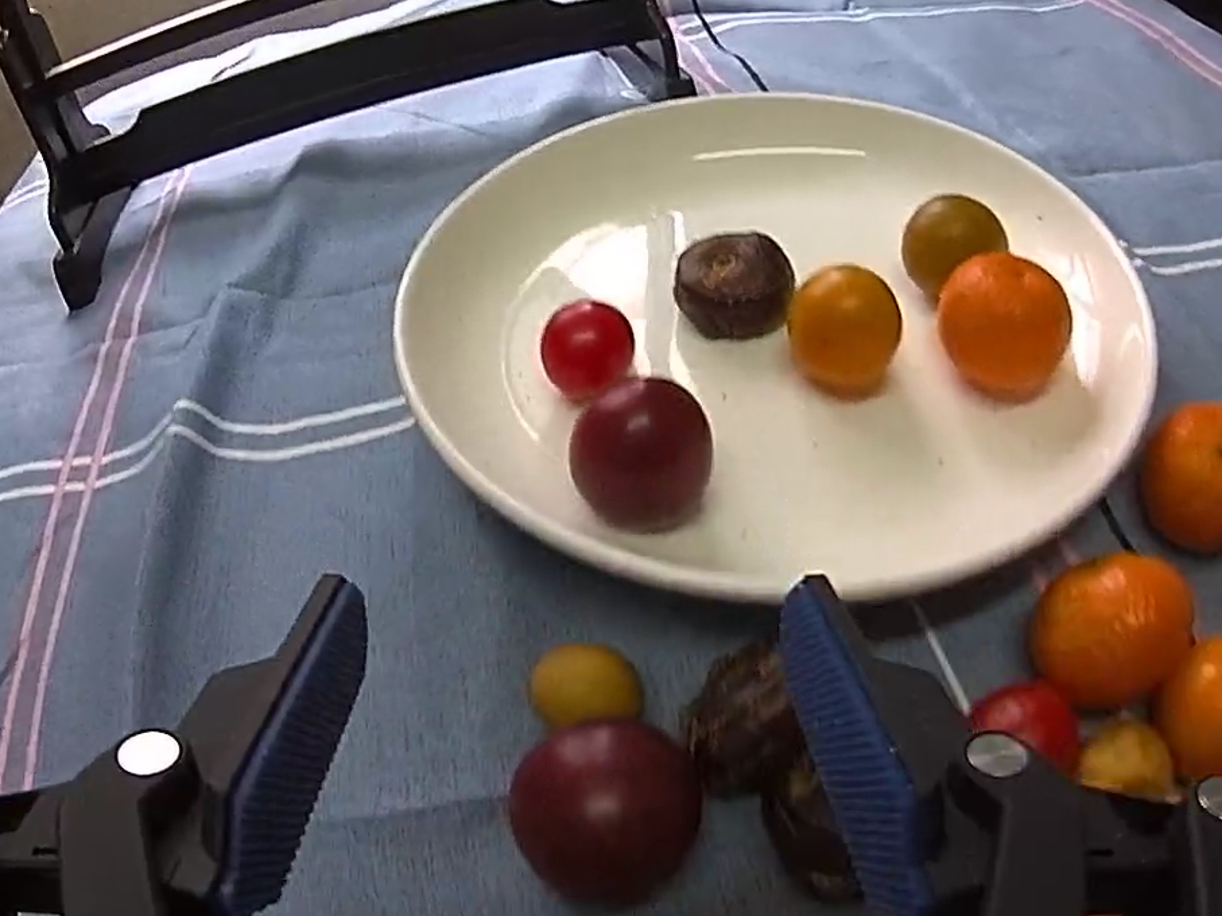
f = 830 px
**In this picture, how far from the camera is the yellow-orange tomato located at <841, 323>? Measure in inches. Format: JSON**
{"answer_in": 9.4}

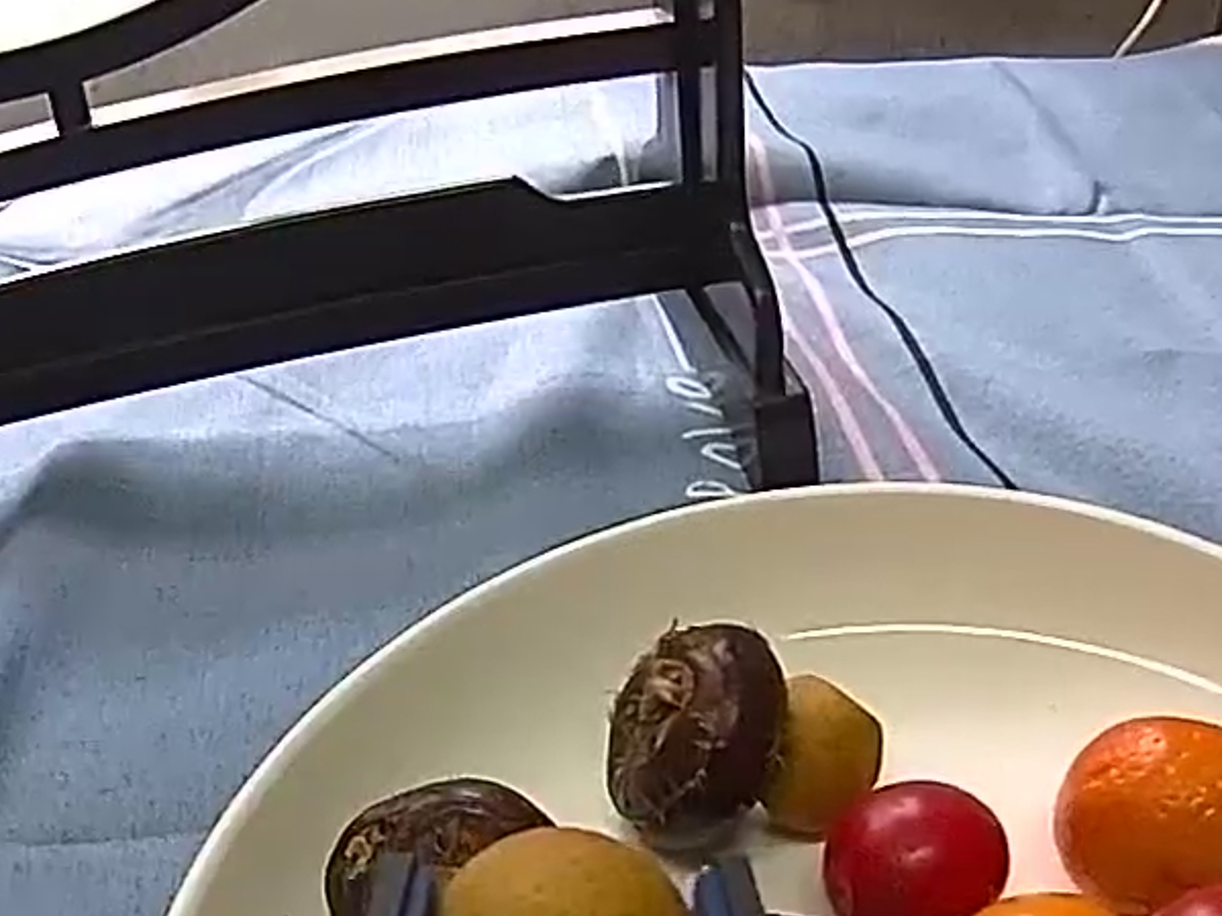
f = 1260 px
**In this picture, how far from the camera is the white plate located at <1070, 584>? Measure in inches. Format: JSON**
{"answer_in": 9.9}

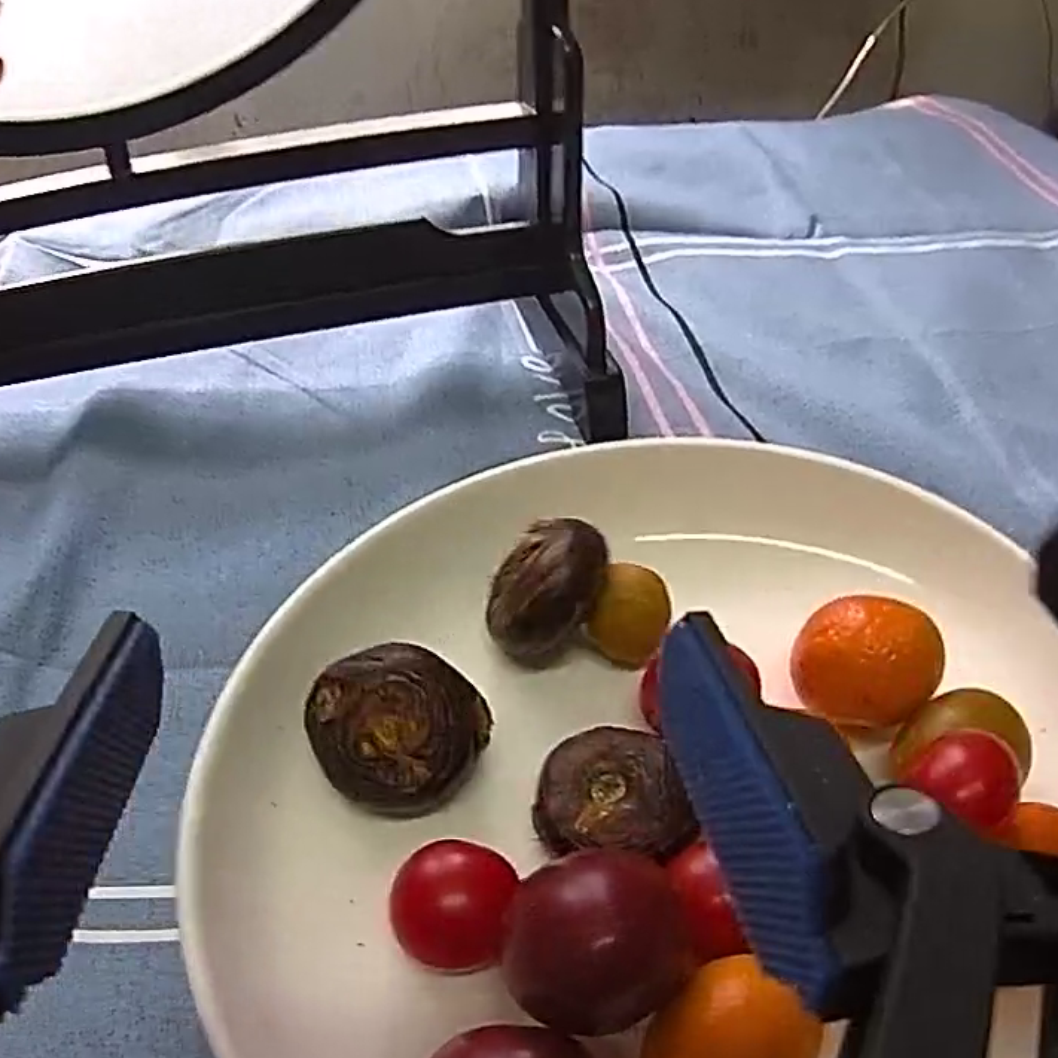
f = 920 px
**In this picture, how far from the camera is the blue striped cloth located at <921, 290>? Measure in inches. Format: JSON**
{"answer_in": 16.4}

